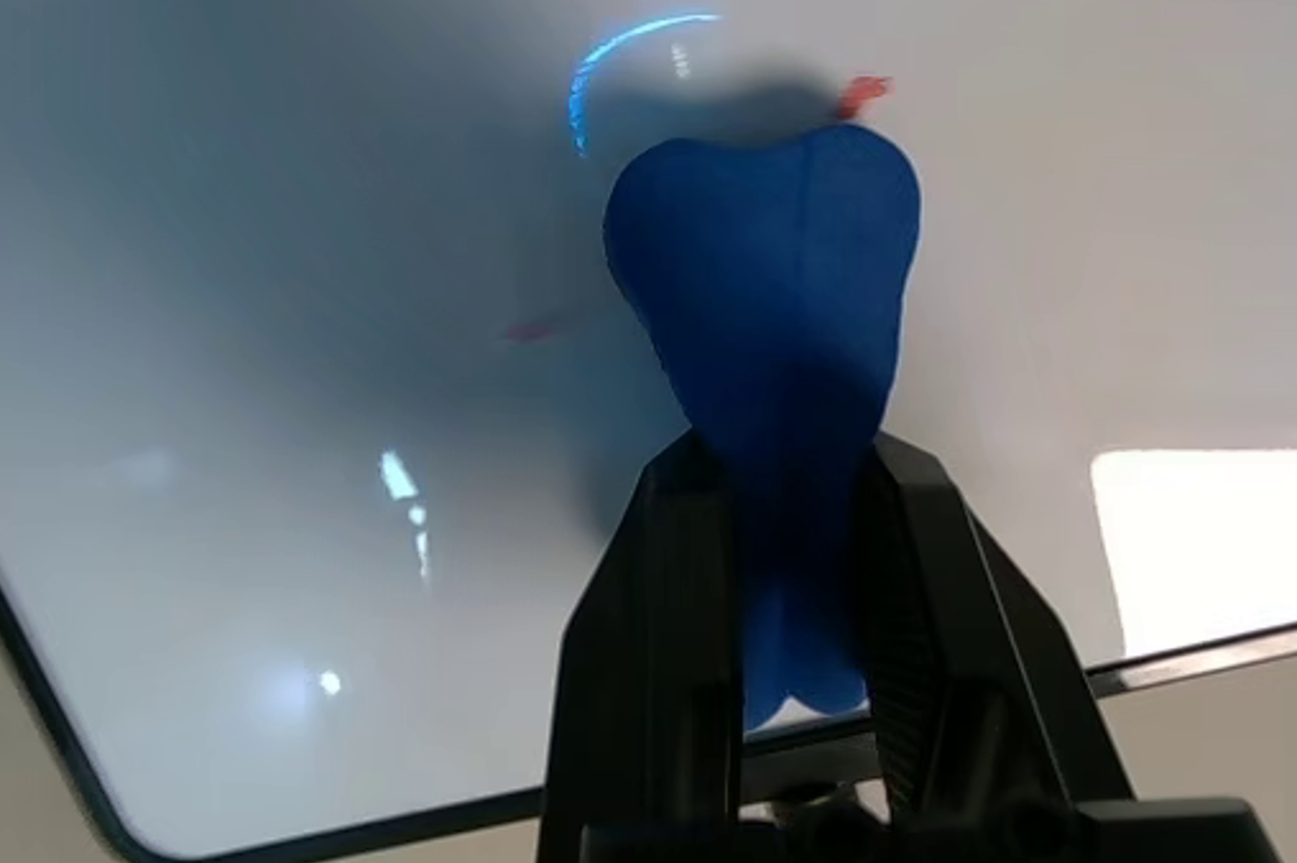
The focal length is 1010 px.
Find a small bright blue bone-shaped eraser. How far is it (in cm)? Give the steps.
Position in the image: (762, 261)
Opposite edges: (754, 148), (813, 709)
Span in the image = sqrt((813 - 754)^2 + (709 - 148)^2) = 564 px
True span: about 7.5 cm
Depth = focal length * true span / span in the image = 1010 * 7.5 / 564 = 13.4 cm
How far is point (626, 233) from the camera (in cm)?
12.3
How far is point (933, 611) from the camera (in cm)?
9.9
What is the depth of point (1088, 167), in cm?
16.2
